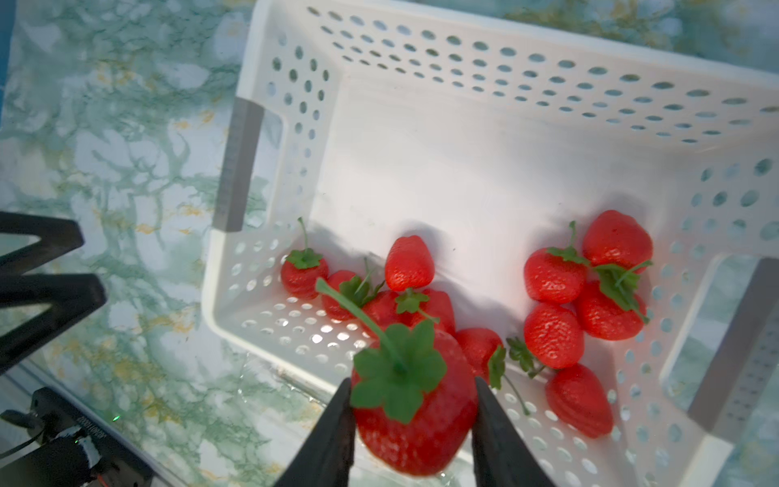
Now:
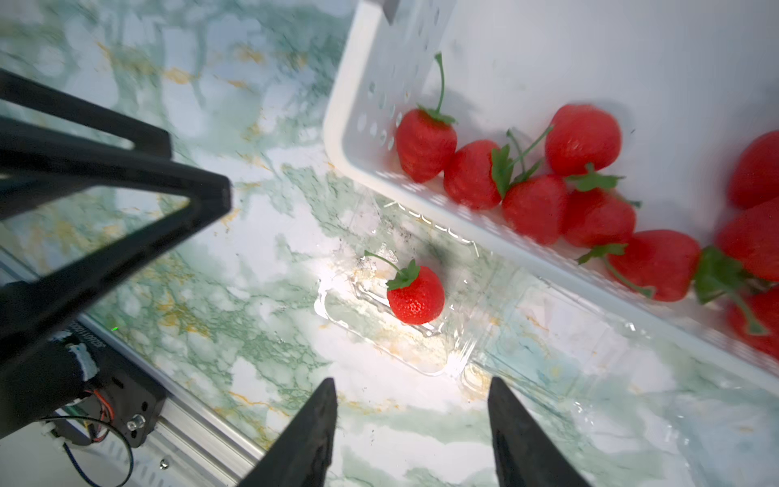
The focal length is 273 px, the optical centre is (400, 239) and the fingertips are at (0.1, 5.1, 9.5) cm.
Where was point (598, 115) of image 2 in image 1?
[410, 253]
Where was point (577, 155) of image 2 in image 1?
[400, 282]
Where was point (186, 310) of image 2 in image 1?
[162, 403]
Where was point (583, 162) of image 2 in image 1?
[404, 287]
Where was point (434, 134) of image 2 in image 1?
[305, 274]
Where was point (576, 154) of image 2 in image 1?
[400, 282]
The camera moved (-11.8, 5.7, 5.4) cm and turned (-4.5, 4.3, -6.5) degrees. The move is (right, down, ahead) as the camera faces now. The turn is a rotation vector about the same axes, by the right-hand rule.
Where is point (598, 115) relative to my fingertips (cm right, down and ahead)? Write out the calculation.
Same point in image 1: (410, 253)
Lens distortion: small
Corrected for the turn = (410, 253) rotated by (4.5, -4.3, 6.5) degrees = (389, 231)
Parallax in x = 389 - 598 = -209 px
Pixels from centre = 389 - 400 = -11 px
Depth = (focal length * move right - pixels from centre * move ahead) / parallax = (273 * (-11.8) - (-11) * 5.4) / (-209) = (-3221.4 - (-59.4)) / (-209) = -3162 / (-209) = 15.1 cm
Right of the camera ≈ 10.9 cm
Down from the camera ≈ -6.4 cm
Offset = (right, down, depth) - fingertips = (10.9, -6.4, 15.1) - (0.1, 5.1, 9.5) = (10.8, -11.5, 5.6) cm
Between the fingers? no
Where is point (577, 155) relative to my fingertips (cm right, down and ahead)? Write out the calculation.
Same point in image 1: (400, 282)
Lens distortion: small
Corrected for the turn = (400, 282) rotated by (4.5, -4.3, 6.5) degrees = (376, 259)
Parallax in x = 376 - 577 = -201 px
Pixels from centre = 376 - 400 = -24 px
Depth = (focal length * move right - pixels from centre * move ahead) / parallax = (273 * (-11.8) - (-24) * 5.4) / (-201) = (-3221.4 - (-129.6)) / (-201) = -3091.8 / (-201) = 15.4 cm
Right of the camera ≈ 9.9 cm
Down from the camera ≈ -4.4 cm
Offset = (right, down, depth) - fingertips = (9.9, -4.4, 15.4) - (0.1, 5.1, 9.5) = (9.8, -9.5, 5.9) cm
Between the fingers? no
